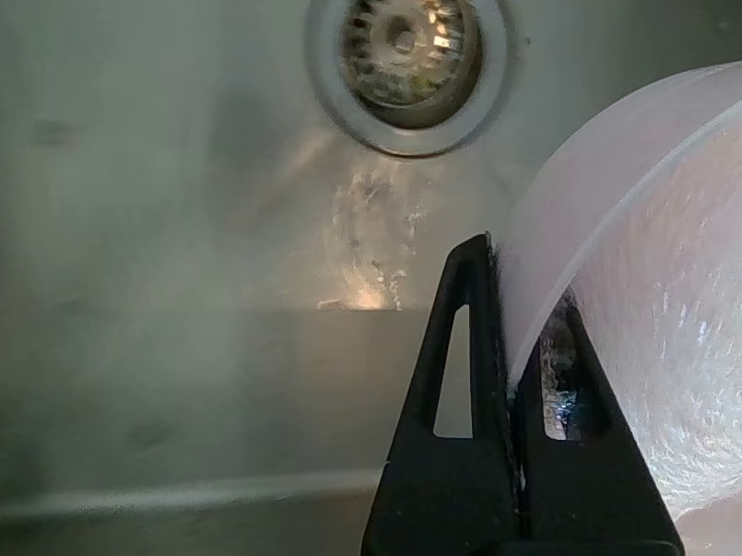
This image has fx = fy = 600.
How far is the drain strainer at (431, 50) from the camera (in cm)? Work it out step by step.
Actual size ≈ 11.6 cm
Endpoints: (307, 50), (506, 50)
Apparent size = 506 − 307 = 199 px
Distance from the camera = focal length × actual size ÷ apparent size = 600 × 11.6 ÷ 199 = 35.0 cm
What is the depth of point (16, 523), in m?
0.338
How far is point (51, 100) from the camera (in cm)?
29.1
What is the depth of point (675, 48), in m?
0.382
